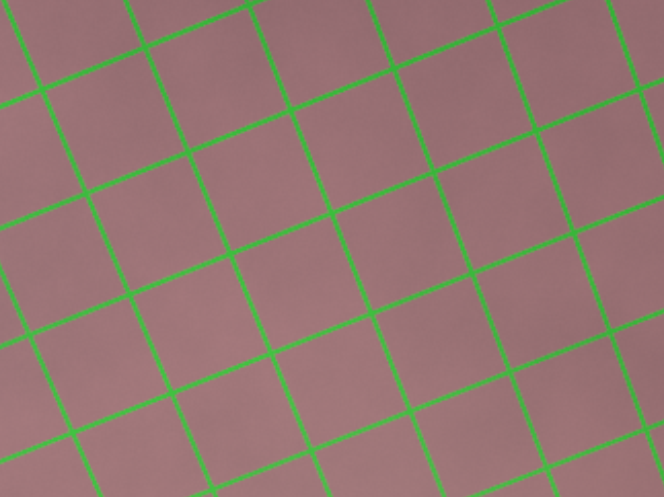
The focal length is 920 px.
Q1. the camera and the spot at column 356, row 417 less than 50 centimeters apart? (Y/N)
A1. Y

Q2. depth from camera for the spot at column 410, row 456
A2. 24.4 centimeters

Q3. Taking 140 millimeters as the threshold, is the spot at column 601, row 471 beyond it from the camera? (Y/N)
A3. Y

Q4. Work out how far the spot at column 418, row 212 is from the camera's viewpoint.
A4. 23.9 centimeters

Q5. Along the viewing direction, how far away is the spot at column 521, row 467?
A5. 24.6 centimeters

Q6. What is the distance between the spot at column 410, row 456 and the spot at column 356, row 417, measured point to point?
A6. 1.8 centimeters

